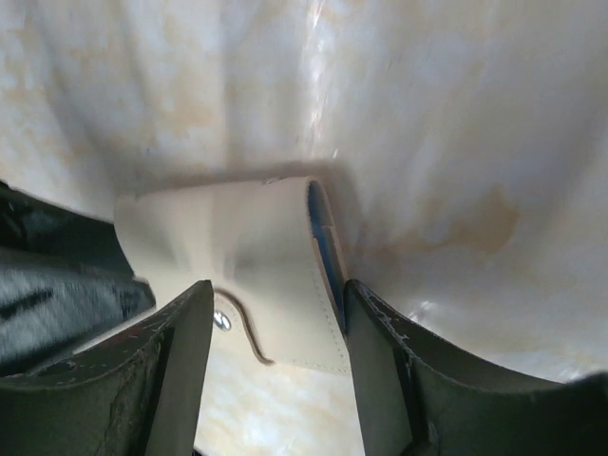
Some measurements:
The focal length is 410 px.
farther of the spot at pixel x=420, y=226 and the spot at pixel x=15, y=72 ... the spot at pixel x=15, y=72
further back: the spot at pixel x=346, y=240 or the spot at pixel x=403, y=401 ... the spot at pixel x=346, y=240
distance from camera to the spot at pixel x=310, y=353 ... 6.2 inches
camera-to-spot at pixel x=498, y=268 distance ... 4.6 inches
the spot at pixel x=89, y=57 camera range ... 6.7 inches
